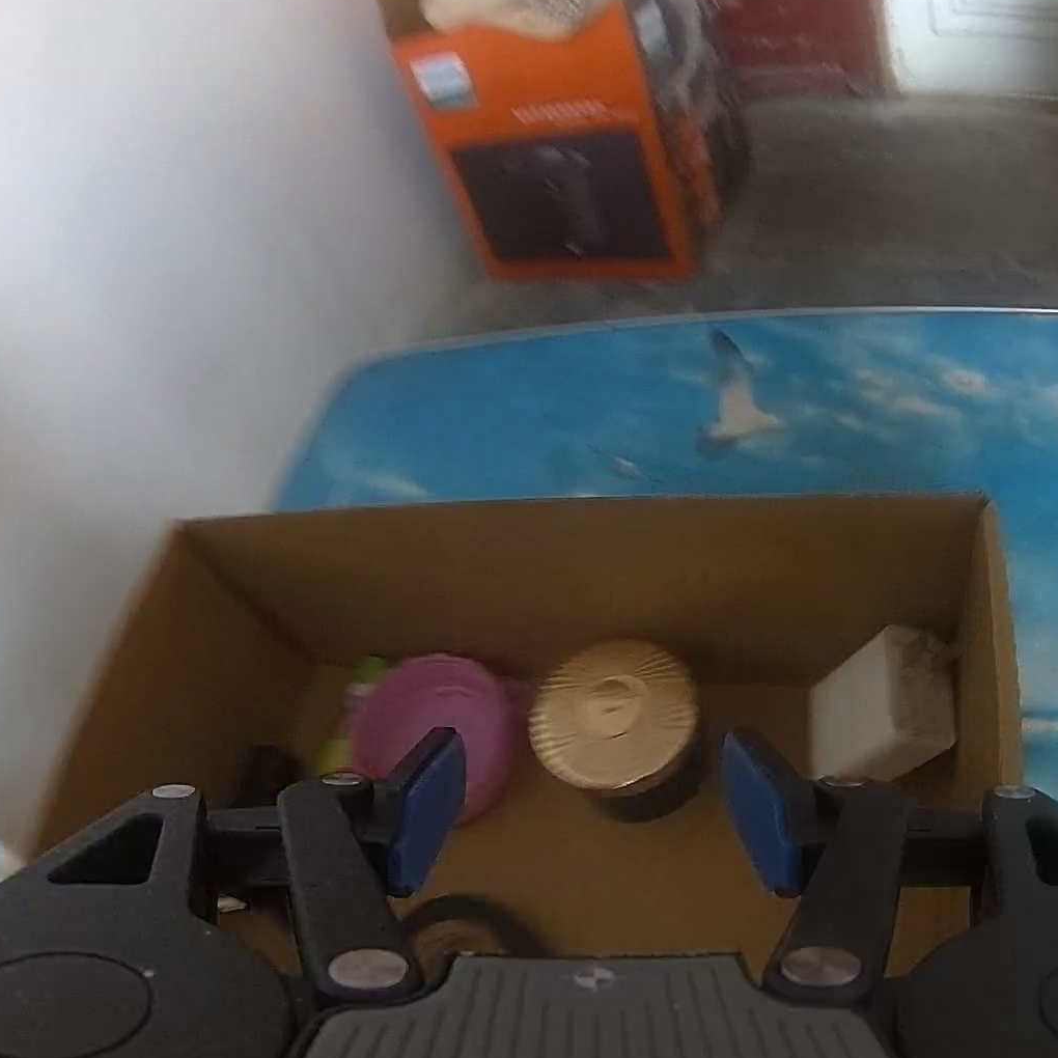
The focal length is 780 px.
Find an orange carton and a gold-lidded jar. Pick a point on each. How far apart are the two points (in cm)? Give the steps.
Orange carton: at (559, 123), depth ≈ 107.0 cm
Gold-lidded jar: at (612, 714), depth ≈ 26.5 cm
Offset across the image ≈ 73.3 cm
Depth offset = 107.0 − 26.5 = 80.5 cm
Distance = √(offset across the image² + depth offset²) = √(73.3² + 80.5²) = 108.9 cm
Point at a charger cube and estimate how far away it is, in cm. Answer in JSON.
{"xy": [888, 719], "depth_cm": 22.9}
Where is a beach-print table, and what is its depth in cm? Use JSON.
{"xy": [809, 413], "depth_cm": 38.4}
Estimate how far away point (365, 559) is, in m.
0.28
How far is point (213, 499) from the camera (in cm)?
98.5
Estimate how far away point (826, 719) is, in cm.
26.5
